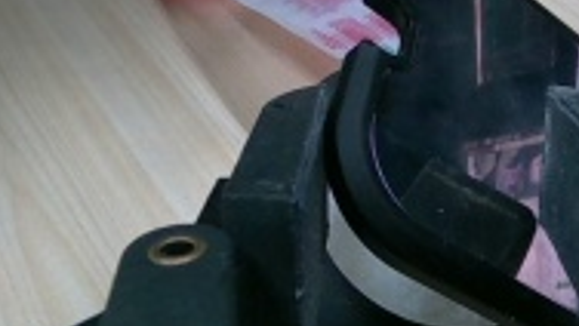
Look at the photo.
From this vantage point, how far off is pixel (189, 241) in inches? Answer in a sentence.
Pixel (189, 241) has a depth from the camera of 2.9in.
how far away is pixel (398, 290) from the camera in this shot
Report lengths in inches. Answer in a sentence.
The picture puts pixel (398, 290) at a depth of 4.7in.
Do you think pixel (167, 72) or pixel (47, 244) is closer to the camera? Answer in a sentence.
Of pixel (167, 72) and pixel (47, 244), the one in front from the camera's view is pixel (47, 244).
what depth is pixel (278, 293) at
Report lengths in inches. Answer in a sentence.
The estimated depth of pixel (278, 293) from the camera is 3.0in.
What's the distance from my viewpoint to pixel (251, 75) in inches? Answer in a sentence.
Relative to the camera, pixel (251, 75) sits at a depth of 10.9in.
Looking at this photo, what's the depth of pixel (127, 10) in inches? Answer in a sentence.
In this image, the depth of pixel (127, 10) is roughly 11.8in.
